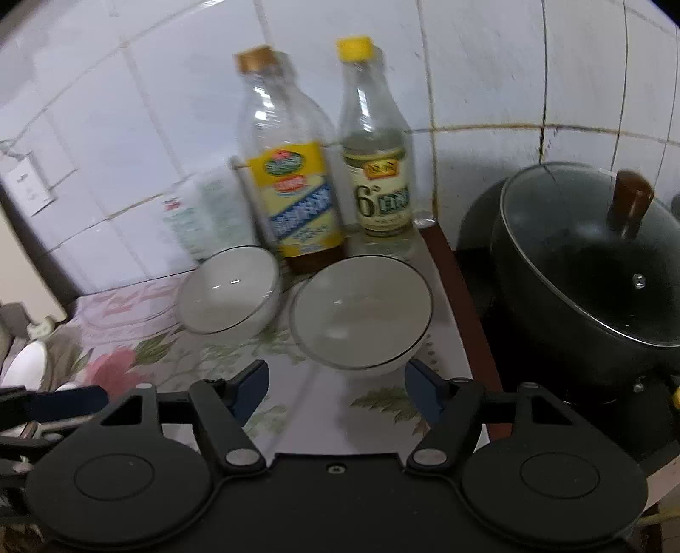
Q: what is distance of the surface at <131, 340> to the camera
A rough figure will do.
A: 387 mm, roughly.
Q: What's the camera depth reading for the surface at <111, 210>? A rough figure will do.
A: It's roughly 371 mm from the lens.
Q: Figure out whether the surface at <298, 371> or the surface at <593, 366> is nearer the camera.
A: The surface at <593, 366> is closer.
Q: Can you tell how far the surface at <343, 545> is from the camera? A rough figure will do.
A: Its depth is about 37 mm.
